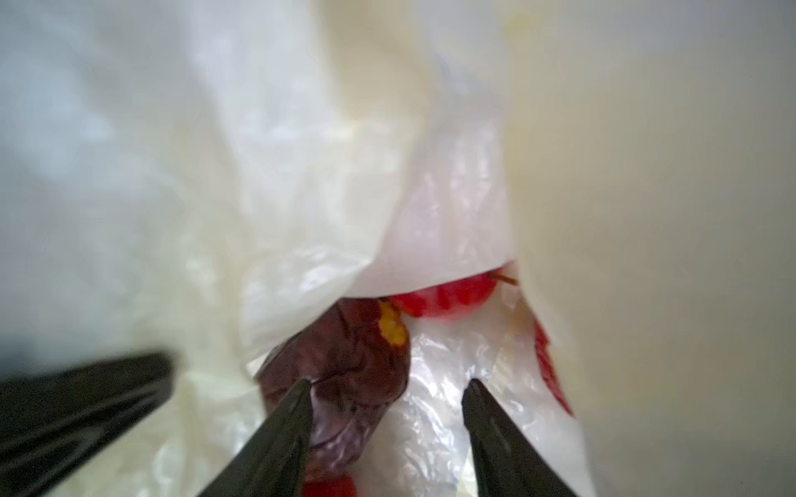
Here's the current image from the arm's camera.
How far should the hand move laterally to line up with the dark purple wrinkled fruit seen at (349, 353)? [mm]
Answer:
left 16 mm
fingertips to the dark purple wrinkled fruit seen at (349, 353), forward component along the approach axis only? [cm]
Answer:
1.5 cm
